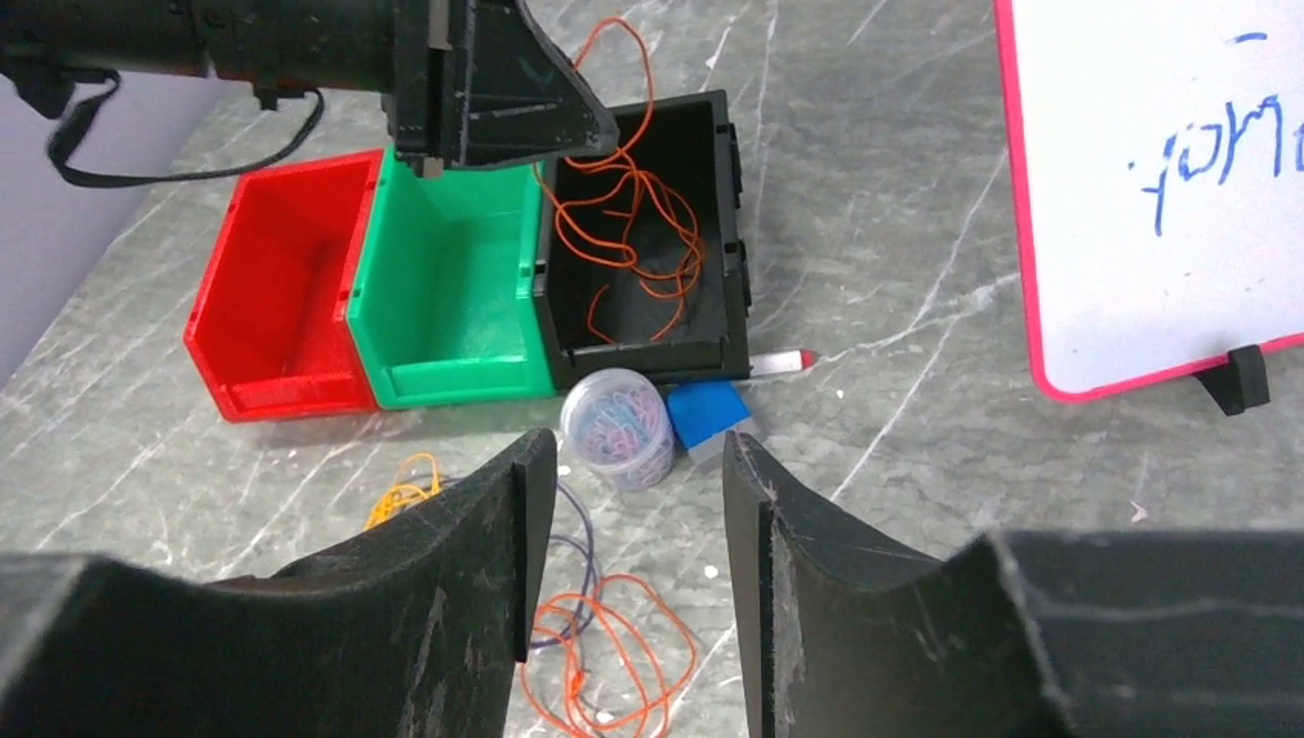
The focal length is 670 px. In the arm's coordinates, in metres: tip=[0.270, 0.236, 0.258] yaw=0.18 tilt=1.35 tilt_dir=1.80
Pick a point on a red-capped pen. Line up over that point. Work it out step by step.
Red-capped pen: pixel (777, 363)
Where the gripper would land: (750, 604)
Error right in the picture ≈ 0.025 m
Error up in the picture ≈ 0.139 m
Picture right, in the arm's axes = (cos(yaw), sin(yaw)) = (cos(0.18), sin(0.18)) = (0.984, 0.179)
Picture up, in the arm's axes = (-sin(yaw), cos(yaw)) = (-0.179, 0.984)
Move = error right × picture right + error up × picture up = 0.025 × (0.984, 0.179) + 0.139 × (-0.179, 0.984) = (0.000, 0.141) m
Goal = tip + move = (0.270, 0.236) + (0.000, 0.141) = (0.270, 0.377) m
Distance to move = √(0.000² + 0.141²) = 0.141 m
Lined up before the move (within 0.02 m)? 0.141 ≥ 0.02, so no
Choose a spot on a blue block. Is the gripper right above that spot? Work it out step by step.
Blue block: pixel (705, 412)
Where the gripper would land: (750, 604)
Error right in the picture ≈ -0.019 m
Error up in the picture ≈ 0.104 m
Picture right, in the arm's axes = (cos(yaw), sin(yaw)) = (cos(0.18), sin(0.18)) = (0.984, 0.179)
Picture up, in the arm's axes = (-sin(yaw), cos(yaw)) = (-0.179, 0.984)
Move = error right × picture right + error up × picture up = -0.019 × (0.984, 0.179) + 0.104 × (-0.179, 0.984) = (-0.037, 0.099) m
Goal = tip + move = (0.270, 0.236) + (-0.037, 0.099) = (0.233, 0.335) m
Distance to move = √((-0.037)² + 0.099²) = 0.106 m
Lined up (within 0.02 m)? 0.106 ≥ 0.02, so no
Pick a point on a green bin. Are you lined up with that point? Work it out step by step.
Green bin: pixel (446, 292)
Where the gripper would land: (750, 604)
Error right in the picture ≈ -0.213 m
Error up in the picture ≈ 0.224 m
Picture right, in the arm's axes = (cos(yaw), sin(yaw)) = (cos(0.18), sin(0.18)) = (0.984, 0.179)
Picture up, in the arm's axes = (-sin(yaw), cos(yaw)) = (-0.179, 0.984)
Move = error right × picture right + error up × picture up = -0.213 × (0.984, 0.179) + 0.224 × (-0.179, 0.984) = (-0.250, 0.182) m
Goal = tip + move = (0.270, 0.236) + (-0.250, 0.182) = (0.020, 0.418) m
Distance to move = √((-0.250)² + 0.182²) = 0.309 m
Lined up (within 0.02 m)? 0.309 ≥ 0.02, so no
